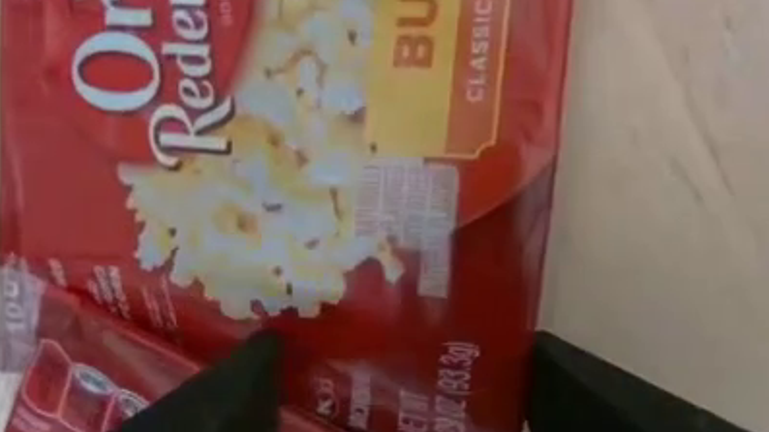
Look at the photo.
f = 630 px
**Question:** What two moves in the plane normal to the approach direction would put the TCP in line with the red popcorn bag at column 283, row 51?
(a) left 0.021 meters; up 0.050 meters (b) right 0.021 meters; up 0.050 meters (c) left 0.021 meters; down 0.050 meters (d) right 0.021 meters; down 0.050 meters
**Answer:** (a) left 0.021 meters; up 0.050 meters

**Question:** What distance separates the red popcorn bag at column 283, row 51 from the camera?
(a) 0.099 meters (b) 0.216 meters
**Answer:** (a) 0.099 meters

